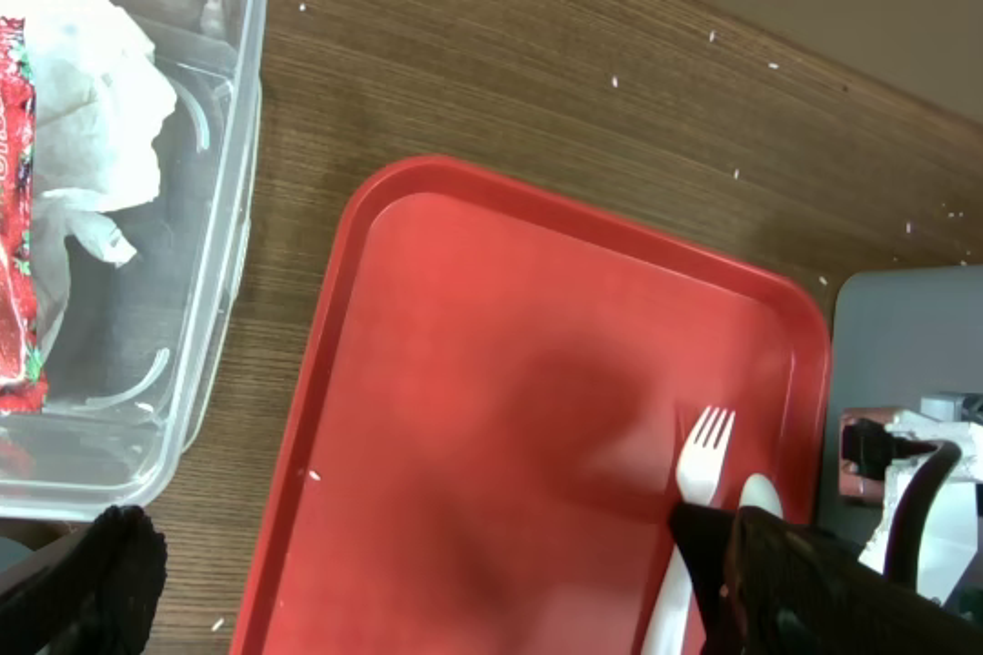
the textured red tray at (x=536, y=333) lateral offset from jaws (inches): right: 1.9
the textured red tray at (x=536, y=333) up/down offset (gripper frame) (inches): down: 2.6
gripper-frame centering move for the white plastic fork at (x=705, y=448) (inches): right: 5.8, then down: 5.2
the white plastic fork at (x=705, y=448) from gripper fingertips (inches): 11.0
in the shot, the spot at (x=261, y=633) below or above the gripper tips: below
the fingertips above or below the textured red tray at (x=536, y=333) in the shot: below
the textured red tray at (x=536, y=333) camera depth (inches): 12.2
